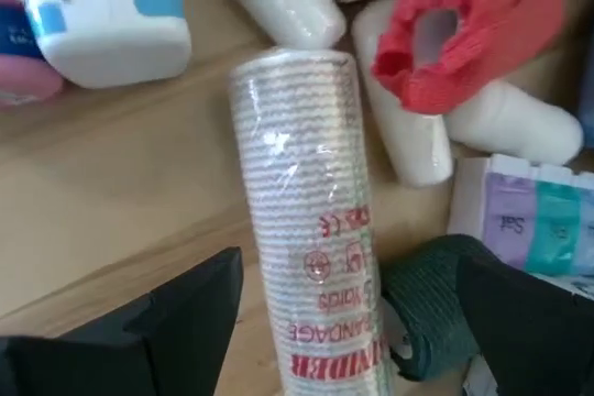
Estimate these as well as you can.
Taking error as where the robot ended minus where it should be, in image x increasing rightward: if it should be at the pink bottle seen at [10, 78] but ended at the white tube seen at [504, 122], is the error negative or positive?
a. negative
b. positive
Answer: b. positive
Viewing this image upside down (turned, not mirrored), which side of the white tube seen at [504, 122] is the pink bottle seen at [10, 78] on, right or left?
a. left
b. right
Answer: b. right
To bring the camera into contact with one of the white tube seen at [504, 122] or the pink bottle seen at [10, 78], which needs more travel?
a. the white tube
b. the pink bottle
Answer: a. the white tube
